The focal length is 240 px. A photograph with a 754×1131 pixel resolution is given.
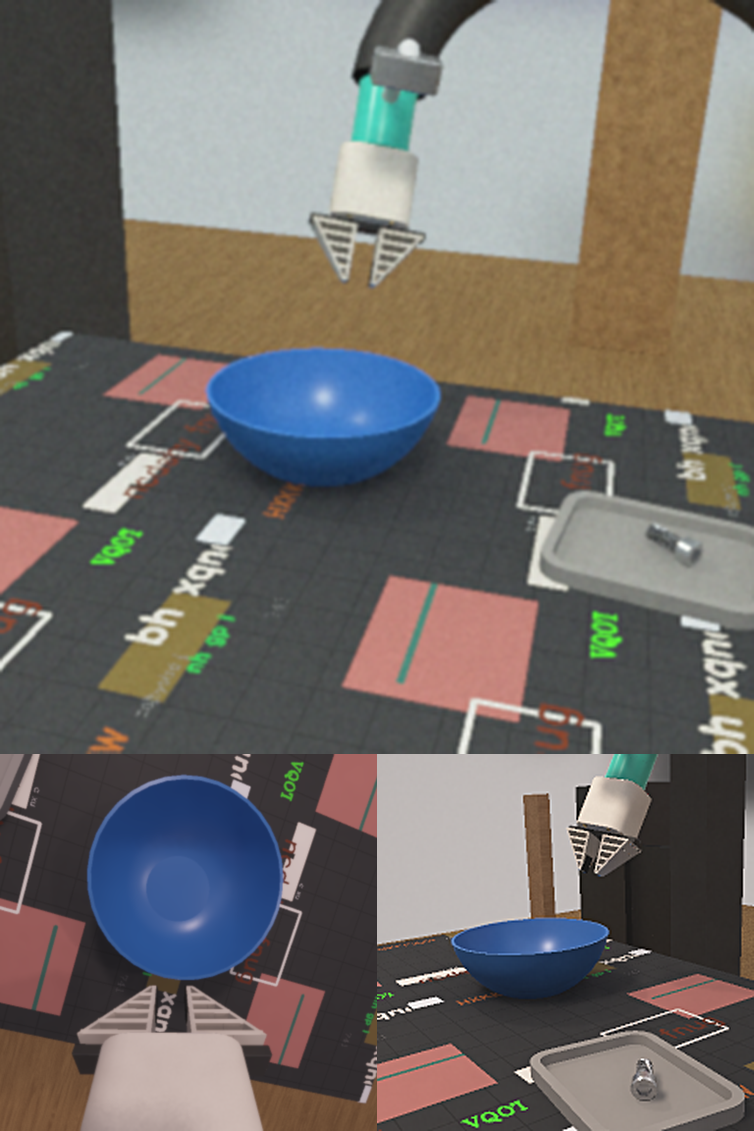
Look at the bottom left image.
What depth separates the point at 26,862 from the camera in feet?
0.80

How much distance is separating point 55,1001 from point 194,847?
0.23 metres

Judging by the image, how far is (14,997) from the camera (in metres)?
0.25

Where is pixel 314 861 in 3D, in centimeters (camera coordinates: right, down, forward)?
(15.4, -10.0, 31.5)

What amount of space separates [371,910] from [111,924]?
0.33 meters

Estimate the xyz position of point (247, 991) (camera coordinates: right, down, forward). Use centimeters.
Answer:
(7.4, 6.2, 31.6)

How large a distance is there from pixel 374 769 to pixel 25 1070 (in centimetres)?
157.6

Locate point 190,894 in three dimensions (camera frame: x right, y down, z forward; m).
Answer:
(0.002, -0.055, 0.281)

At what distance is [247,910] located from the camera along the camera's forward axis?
267 millimetres

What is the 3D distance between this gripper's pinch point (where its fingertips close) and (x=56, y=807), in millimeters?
229

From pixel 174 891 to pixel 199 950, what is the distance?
73 mm

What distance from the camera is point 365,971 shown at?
0.35 m

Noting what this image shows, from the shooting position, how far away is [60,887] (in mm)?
252

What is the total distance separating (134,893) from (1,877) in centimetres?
13.8

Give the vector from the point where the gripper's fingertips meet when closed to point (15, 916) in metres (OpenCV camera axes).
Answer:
(-0.172, -0.062, 0.082)

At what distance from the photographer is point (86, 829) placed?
0.25 m

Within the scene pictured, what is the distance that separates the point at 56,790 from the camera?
0.792 ft

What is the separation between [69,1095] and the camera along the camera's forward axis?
3.978 feet

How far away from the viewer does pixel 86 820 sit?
25.1 centimetres

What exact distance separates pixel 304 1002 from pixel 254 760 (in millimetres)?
300
